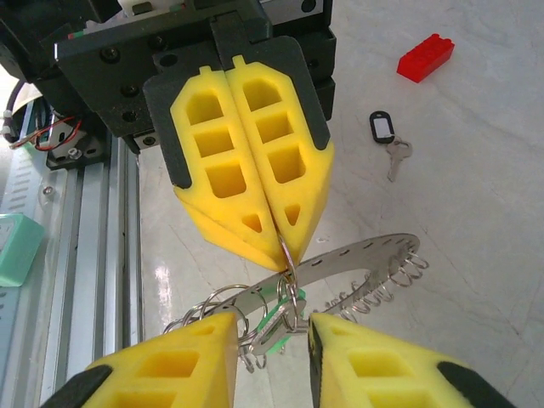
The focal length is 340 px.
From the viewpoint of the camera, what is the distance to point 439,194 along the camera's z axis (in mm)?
311

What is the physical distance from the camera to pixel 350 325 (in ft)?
0.268

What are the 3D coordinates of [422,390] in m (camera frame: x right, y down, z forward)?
(0.027, 0.032, 0.057)

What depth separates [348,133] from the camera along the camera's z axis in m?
0.361

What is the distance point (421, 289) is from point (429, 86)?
0.812 ft

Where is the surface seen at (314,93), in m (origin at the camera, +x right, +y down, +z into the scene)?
(0.015, -0.035, 0.106)

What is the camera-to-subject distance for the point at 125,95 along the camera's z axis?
12.6 centimetres

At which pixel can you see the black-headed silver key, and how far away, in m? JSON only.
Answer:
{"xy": [384, 129], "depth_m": 0.354}

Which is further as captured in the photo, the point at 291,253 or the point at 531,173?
the point at 531,173

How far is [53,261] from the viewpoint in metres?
0.313

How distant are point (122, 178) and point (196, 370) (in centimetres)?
33.6

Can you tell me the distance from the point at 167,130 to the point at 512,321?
0.282 metres

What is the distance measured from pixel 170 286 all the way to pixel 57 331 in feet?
0.329

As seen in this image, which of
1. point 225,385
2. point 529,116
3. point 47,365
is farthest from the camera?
point 529,116

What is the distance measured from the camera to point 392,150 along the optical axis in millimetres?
342

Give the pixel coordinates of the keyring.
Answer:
(357,259)

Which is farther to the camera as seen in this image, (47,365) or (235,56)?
(47,365)

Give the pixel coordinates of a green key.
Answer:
(274, 316)

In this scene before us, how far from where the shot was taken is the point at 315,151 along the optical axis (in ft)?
0.336

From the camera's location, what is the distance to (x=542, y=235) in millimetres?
281

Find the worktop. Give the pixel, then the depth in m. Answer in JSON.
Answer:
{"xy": [476, 212], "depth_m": 0.298}
